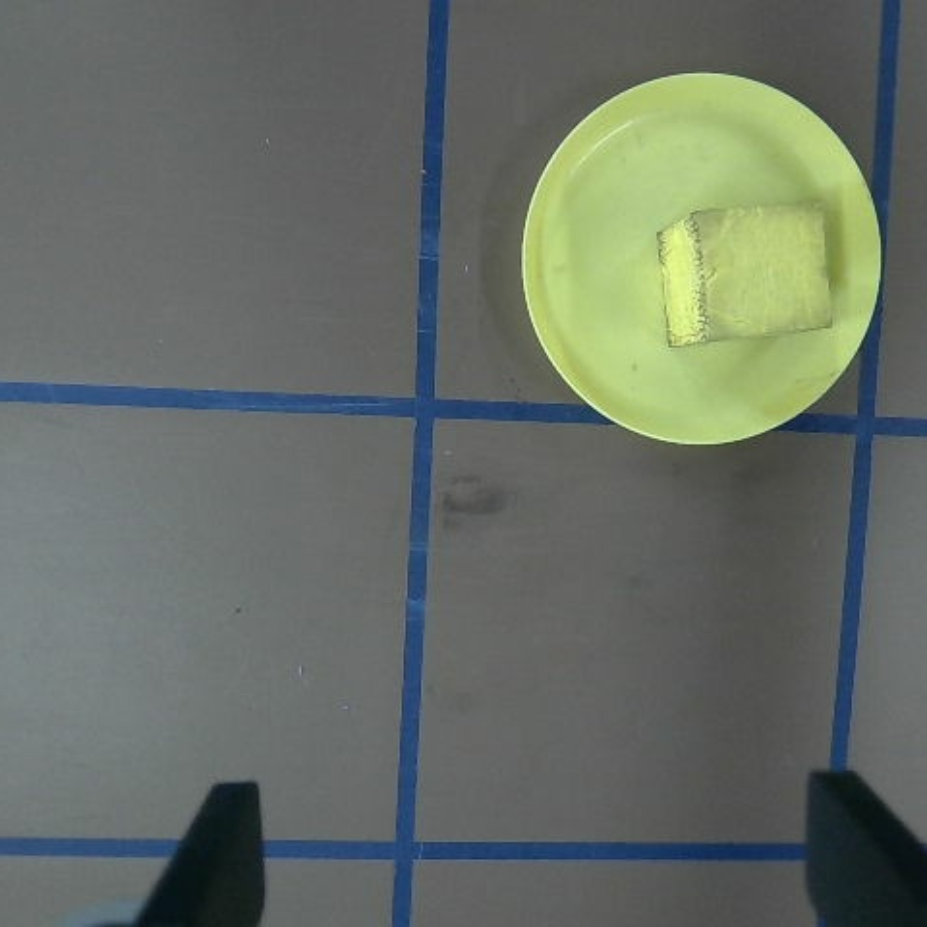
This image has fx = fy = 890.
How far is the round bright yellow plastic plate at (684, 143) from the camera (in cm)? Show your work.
Real size ≈ 18.3 cm
Edge pixels: (572, 387), (829, 130)
Size in the image = sqrt((829 - 572)^2 + (387 - 130)^2) = 363 px
Distance = focal length * real size / size in the image = 890 * 18.3 / 363 = 44.9 cm
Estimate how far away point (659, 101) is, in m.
0.452
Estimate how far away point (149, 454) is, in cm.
45.7
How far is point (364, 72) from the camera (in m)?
0.449
